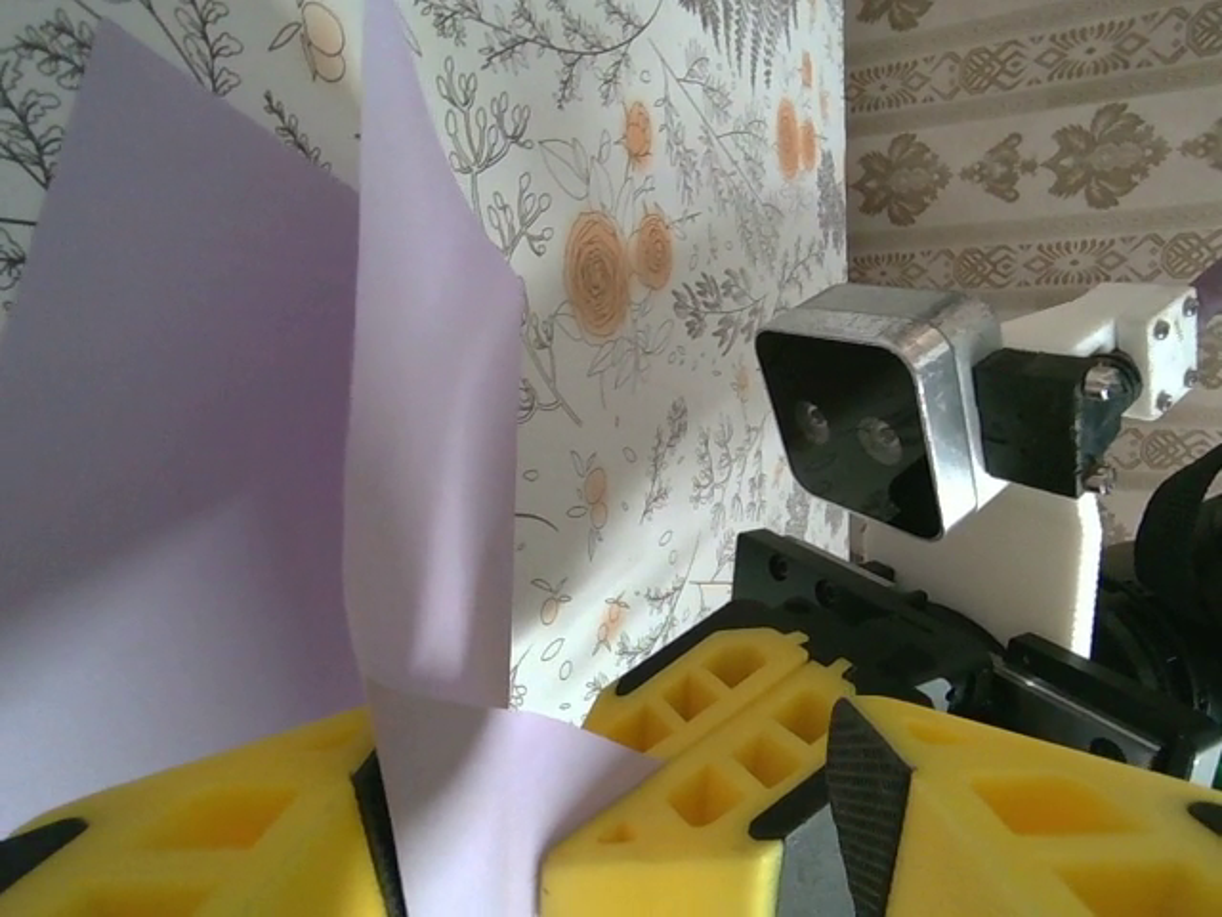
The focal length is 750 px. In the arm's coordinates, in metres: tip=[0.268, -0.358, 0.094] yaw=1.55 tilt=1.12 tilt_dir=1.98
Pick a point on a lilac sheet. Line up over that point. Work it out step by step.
Lilac sheet: pixel (191, 421)
Going straight down, the gripper lands at: (237, 645)
Offset right in the picture ~ -0.007 m
Offset up in the picture ~ 0.039 m
Picture right, in the arm's axes = (cos(yaw), sin(yaw)) = (cos(1.55), sin(1.55)) = (0.021, 1.000)
Picture up, in the arm's axes = (-sin(yaw), cos(yaw)) = (-1.000, 0.021)
Move = offset right * picture right + offset up * picture up = -0.007 * (0.021, 1.000) + 0.039 * (-1.000, 0.021) = (-0.039, -0.006) m
Target = tip + move = (0.268, -0.358) + (-0.039, -0.006) = (0.229, -0.364) m
Distance to move = sqrt((-0.039)**2 + (-0.006)**2) = 0.039 m
Already lined up (within 0.02 m)? 0.039 >= 0.02, so no
